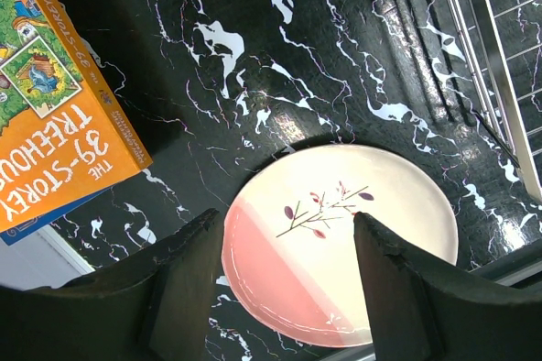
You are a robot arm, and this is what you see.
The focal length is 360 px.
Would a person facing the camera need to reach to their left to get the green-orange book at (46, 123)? no
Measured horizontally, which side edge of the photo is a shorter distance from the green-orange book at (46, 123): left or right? left
